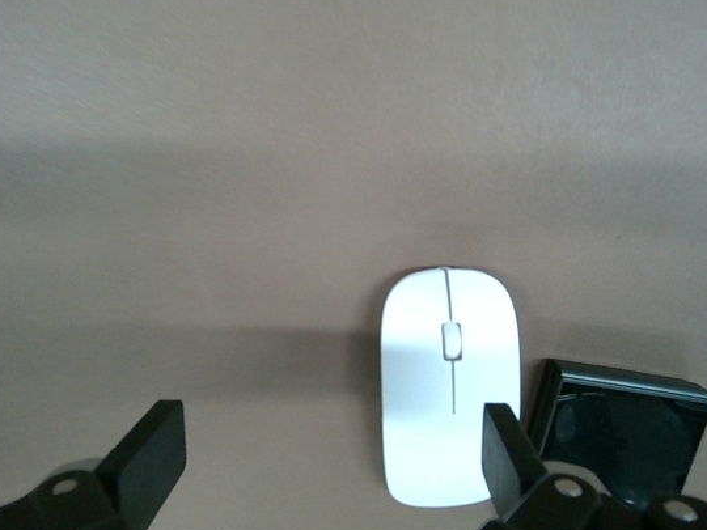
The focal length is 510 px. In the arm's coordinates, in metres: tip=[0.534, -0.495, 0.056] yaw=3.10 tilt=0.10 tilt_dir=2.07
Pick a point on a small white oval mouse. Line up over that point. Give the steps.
Small white oval mouse: at (448, 382)
Going straight down, the gripper lands at: (335, 358)
Error right in the image ≈ 0.045 m
Error up in the image ≈ -0.003 m
Image right, in the arm's axes = (cos(yaw), sin(yaw)) = (cos(3.10), sin(3.10)) = (-0.999, 0.042)
Image up, in the arm's axes = (-sin(yaw), cos(yaw)) = (-0.042, -0.999)
Move = error right × image right + error up × image up = 0.045 × (-0.999, 0.042) + (-0.003) × (-0.042, -0.999) = (-0.045, 0.005) m
Goal = tip + move = (0.534, -0.495) + (-0.045, 0.005) = (0.489, -0.490) m
Distance to move = √((-0.045)² + 0.005²) = 0.045 m
Lined up to begin with (within 0.02 m)? 0.045 ≥ 0.02, so no
